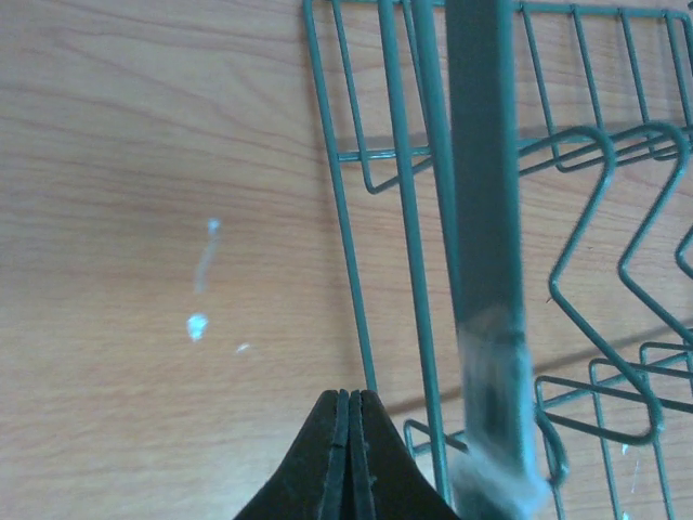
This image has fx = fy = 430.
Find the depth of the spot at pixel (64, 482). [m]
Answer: 0.128 metres
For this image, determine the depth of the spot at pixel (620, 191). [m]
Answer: 0.207 metres
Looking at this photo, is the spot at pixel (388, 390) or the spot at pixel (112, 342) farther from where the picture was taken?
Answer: the spot at pixel (388, 390)
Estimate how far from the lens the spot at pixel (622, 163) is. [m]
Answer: 0.206 metres
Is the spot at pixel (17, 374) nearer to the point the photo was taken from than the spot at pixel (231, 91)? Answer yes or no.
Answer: yes
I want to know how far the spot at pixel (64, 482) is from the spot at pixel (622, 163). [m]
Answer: 0.263 metres
